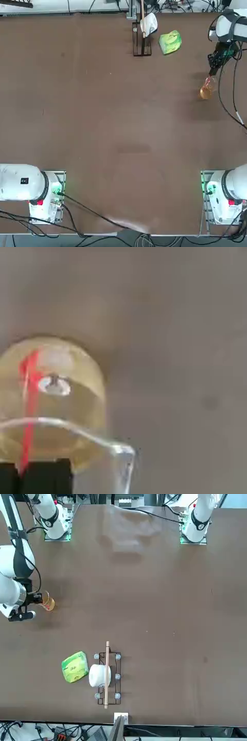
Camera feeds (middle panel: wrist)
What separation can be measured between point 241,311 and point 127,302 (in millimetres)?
64

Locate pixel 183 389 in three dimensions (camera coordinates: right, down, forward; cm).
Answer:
(3.5, 1.1, 30.7)

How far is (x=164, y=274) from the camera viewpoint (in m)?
0.271

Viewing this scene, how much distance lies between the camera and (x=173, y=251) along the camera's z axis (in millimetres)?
266

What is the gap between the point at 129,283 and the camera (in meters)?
0.272

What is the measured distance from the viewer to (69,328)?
28.1 cm

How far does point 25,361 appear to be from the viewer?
25.4cm

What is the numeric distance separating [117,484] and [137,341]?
0.093 meters

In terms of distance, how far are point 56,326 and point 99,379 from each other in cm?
3.8

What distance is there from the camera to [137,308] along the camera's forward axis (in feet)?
0.917

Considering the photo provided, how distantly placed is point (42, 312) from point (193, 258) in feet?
0.287

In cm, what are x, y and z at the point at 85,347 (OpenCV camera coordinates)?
(-2.3, -1.4, 28.8)

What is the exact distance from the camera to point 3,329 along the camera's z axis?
0.912ft

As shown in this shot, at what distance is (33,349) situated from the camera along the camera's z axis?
10.32 inches

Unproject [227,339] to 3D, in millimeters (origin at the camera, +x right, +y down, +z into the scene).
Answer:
(58, -18, 294)

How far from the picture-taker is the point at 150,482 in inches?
13.34

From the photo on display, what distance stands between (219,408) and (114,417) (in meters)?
0.064
